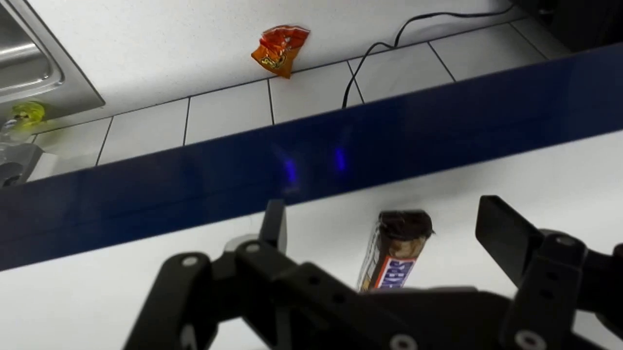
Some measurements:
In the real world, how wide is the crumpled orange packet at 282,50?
Around 9 centimeters, I'd say.
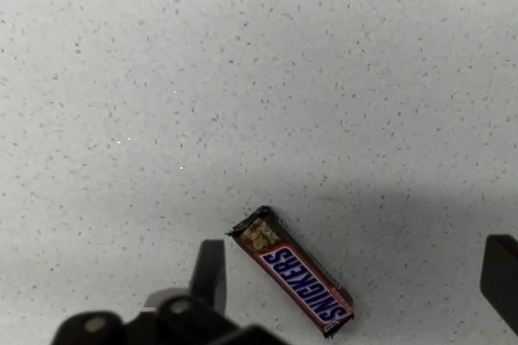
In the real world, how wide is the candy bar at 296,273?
Around 3 centimeters, I'd say.
